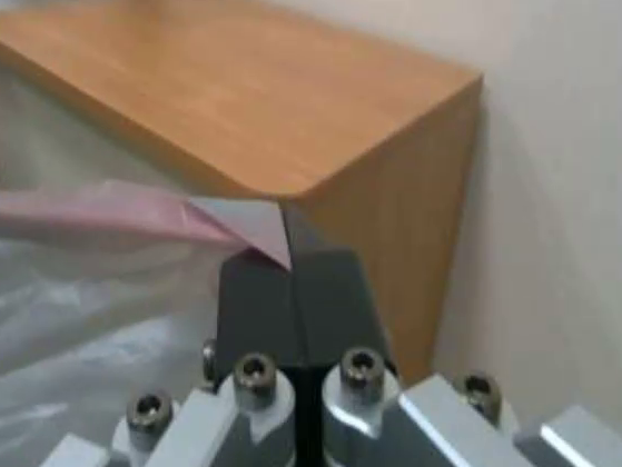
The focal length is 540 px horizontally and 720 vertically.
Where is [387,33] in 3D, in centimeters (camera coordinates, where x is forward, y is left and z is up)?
(60.9, -8.4, 16.8)

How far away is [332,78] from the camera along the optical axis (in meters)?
0.484

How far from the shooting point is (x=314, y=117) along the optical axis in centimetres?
40.7

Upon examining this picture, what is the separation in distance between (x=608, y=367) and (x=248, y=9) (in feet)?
1.581

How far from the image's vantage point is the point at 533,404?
2.070 ft

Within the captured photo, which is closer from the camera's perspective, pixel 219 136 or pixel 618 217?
pixel 219 136

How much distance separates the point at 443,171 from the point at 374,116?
129mm

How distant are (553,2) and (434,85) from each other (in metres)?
0.124

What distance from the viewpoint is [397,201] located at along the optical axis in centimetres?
44.7

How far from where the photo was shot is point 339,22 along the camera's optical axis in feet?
2.093

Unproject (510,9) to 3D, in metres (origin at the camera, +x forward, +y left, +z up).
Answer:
(0.536, -0.190, 0.163)

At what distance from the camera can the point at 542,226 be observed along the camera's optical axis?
575 mm

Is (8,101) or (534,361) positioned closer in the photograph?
(8,101)

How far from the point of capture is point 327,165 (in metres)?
0.346

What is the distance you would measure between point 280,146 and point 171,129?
0.074m

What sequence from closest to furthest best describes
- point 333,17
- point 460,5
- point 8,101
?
point 8,101
point 460,5
point 333,17

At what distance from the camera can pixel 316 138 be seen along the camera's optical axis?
14.76 inches
